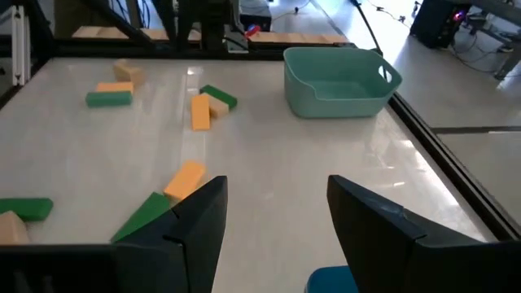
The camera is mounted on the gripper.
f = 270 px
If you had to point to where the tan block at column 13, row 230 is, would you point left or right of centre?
left
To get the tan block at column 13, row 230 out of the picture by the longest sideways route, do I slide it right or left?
right
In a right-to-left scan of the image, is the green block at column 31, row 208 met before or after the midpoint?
after
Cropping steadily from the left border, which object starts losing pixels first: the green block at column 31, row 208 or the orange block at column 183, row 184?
the green block
